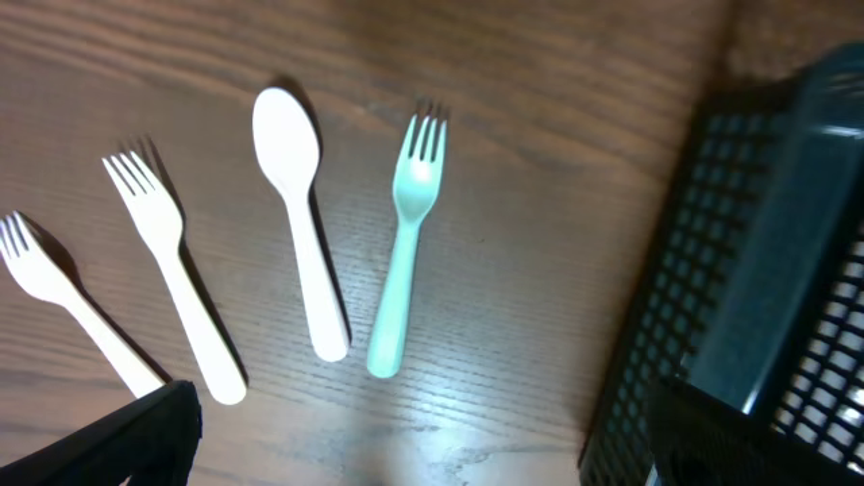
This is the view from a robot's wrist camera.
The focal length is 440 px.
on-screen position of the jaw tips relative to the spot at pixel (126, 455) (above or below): above
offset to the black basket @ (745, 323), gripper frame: 196 millimeters right; 94 millimeters down; 155 millimeters forward
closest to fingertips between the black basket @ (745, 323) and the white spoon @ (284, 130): the white spoon
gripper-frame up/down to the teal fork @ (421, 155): 9 millimeters up
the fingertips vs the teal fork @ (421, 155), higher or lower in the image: lower
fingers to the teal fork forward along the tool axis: 167 millimeters
